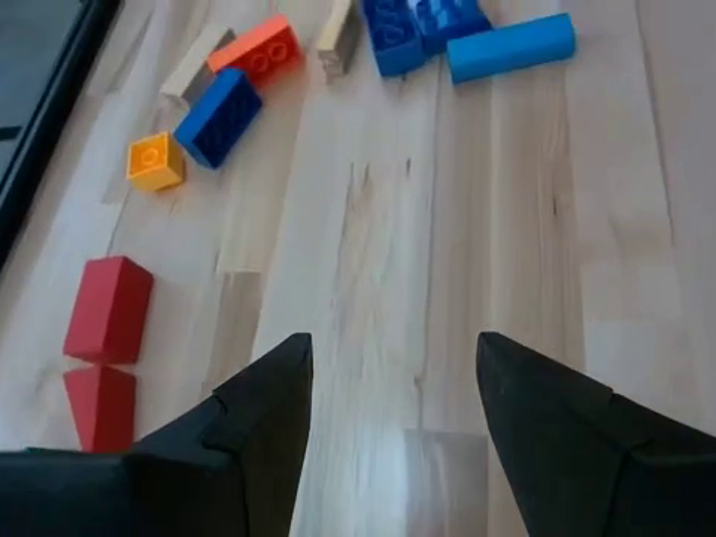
In photo terms, if a rope tied to the red block located at (111, 308) is pulled rightwards, does the red block located at (111, 308) move toward the centre or away from the centre?

Toward the centre.

Would the horizontal pixel coordinate of the centre be larger than that of the red block located at (111, 308)?

Yes.

